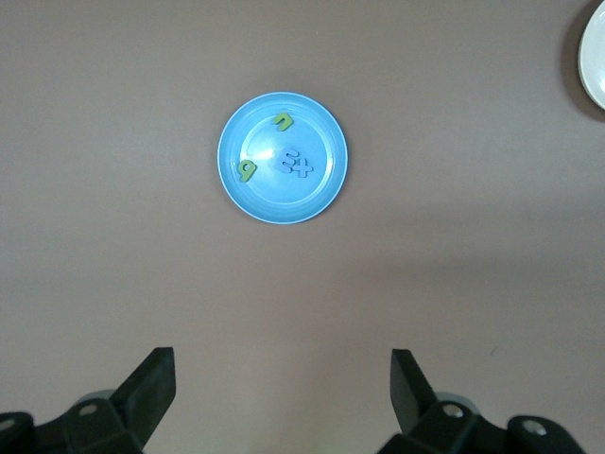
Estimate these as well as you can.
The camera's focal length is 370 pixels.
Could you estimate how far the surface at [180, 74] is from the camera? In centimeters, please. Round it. 56 cm
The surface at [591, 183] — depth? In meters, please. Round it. 0.59 m
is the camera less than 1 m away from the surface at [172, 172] yes
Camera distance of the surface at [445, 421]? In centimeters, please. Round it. 10 cm
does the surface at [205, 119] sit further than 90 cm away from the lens no
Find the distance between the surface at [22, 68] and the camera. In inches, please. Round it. 22 in
